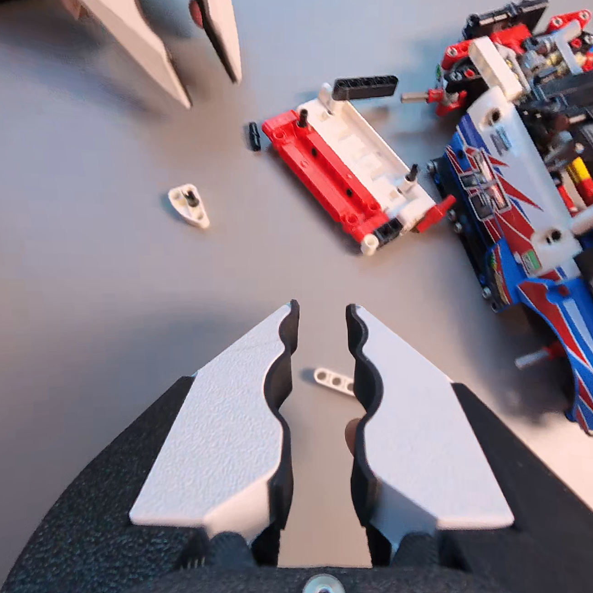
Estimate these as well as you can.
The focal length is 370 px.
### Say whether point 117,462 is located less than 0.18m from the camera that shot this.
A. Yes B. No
A.

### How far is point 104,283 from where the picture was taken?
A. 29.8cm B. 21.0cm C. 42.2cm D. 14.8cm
B.

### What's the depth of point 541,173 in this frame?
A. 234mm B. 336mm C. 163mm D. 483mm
C.

